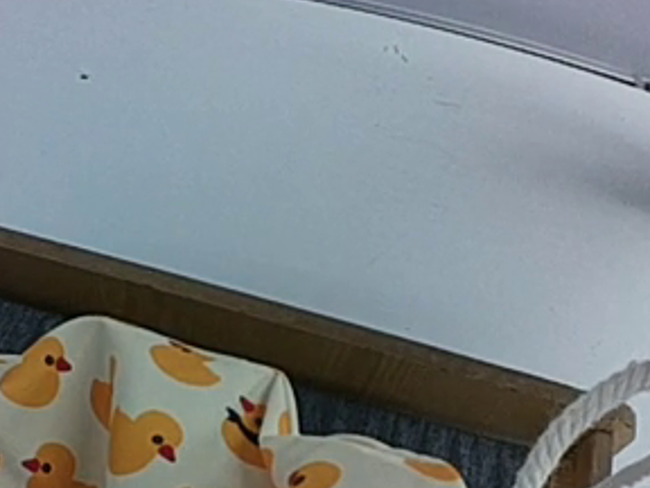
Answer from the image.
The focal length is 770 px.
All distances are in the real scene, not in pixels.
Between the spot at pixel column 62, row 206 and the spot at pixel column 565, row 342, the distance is 0.315m.
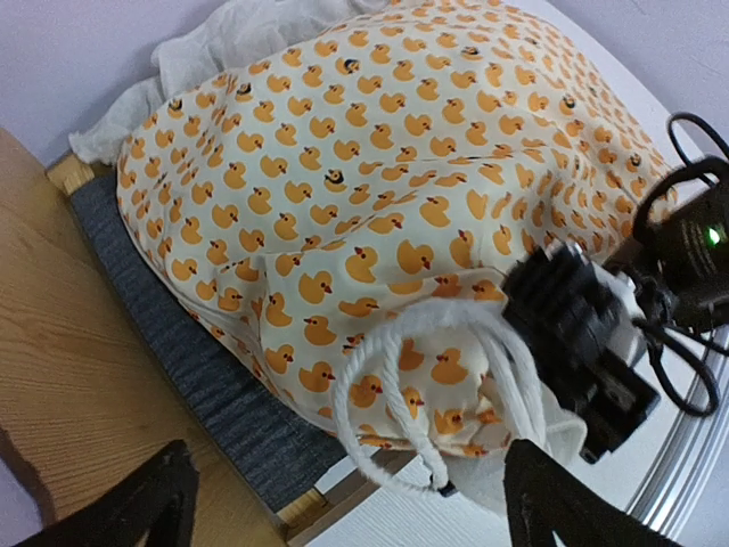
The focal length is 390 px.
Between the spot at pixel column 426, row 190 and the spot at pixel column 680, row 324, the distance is 0.160m.
